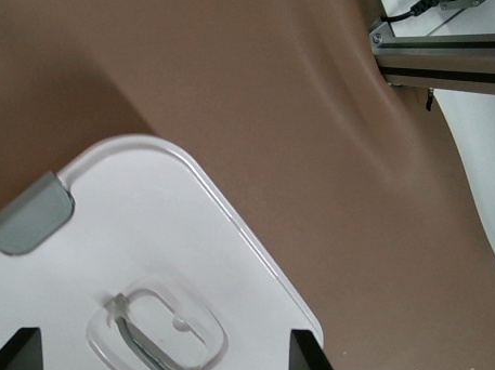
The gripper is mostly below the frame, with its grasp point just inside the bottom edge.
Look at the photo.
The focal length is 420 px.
the lid offset left or right of the gripper (cm): 1.3 left
jaw tips to the lid forward along the tool axis (cm): 19.2
